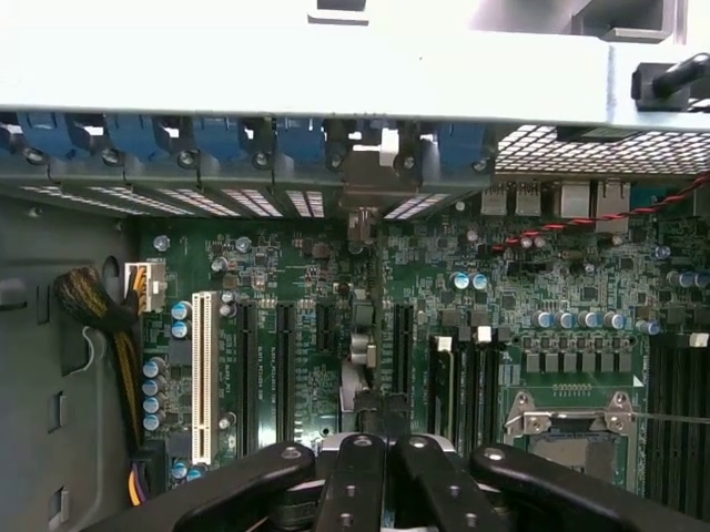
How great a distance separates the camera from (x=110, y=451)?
0.21 meters

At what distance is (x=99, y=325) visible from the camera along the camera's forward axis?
162 mm

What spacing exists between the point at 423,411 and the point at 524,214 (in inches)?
4.55

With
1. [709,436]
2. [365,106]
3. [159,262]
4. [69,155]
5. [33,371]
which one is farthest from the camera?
[709,436]

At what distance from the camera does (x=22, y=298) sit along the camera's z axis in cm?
14.8

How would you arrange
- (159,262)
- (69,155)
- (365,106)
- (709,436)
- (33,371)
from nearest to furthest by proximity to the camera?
(365,106)
(69,155)
(33,371)
(159,262)
(709,436)

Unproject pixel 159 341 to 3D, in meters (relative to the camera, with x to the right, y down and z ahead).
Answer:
(-0.101, 0.037, 0.225)

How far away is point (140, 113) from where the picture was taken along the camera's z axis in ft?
0.26

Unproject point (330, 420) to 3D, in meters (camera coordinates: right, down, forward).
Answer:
(-0.013, 0.079, 0.231)

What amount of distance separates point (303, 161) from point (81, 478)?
0.562 feet

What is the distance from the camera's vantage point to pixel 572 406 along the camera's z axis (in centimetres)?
23.9

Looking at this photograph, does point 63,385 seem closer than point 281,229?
Yes

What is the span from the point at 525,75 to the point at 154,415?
222 millimetres

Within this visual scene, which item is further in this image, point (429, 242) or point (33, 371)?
point (429, 242)

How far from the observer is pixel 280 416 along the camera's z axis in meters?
0.23

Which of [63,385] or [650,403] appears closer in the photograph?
[63,385]

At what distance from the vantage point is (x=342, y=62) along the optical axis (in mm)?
79

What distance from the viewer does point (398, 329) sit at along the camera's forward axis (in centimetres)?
22.8

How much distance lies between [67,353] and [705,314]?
1.037 feet

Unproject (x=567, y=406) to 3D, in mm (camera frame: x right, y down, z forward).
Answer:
(117, 74, 238)

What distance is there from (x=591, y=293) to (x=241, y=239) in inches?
7.52

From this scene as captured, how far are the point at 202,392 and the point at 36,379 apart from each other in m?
0.07

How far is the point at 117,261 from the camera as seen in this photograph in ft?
0.70
